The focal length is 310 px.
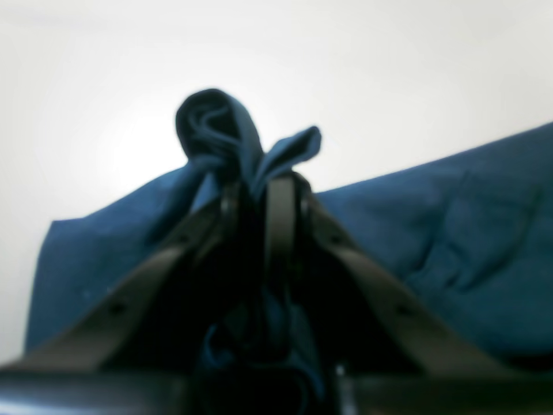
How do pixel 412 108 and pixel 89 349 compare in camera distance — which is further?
pixel 412 108

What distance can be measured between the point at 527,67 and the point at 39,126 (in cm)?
35.0

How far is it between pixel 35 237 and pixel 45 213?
0.02 metres

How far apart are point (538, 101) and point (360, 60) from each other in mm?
105

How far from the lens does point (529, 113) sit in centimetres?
18.5

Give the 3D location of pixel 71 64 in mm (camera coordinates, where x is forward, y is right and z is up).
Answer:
(264, -179, 125)

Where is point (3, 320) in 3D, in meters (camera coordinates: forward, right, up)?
(0.199, -0.184, -0.076)

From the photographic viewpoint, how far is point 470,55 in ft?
0.67

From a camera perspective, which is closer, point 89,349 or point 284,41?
point 89,349

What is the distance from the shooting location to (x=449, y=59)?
0.20 meters

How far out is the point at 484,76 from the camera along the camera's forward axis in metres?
0.20

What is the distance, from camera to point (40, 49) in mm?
279

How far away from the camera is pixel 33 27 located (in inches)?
11.55

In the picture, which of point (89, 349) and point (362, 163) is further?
point (362, 163)

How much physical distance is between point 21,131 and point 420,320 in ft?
1.04

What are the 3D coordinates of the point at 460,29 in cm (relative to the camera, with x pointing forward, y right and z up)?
(21.0, 12.0, 11.6)

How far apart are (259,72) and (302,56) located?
0.106 feet

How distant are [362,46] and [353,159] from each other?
3.39 inches

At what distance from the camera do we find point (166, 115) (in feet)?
0.75

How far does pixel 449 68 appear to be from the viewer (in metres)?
0.20

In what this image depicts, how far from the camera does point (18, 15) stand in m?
0.30
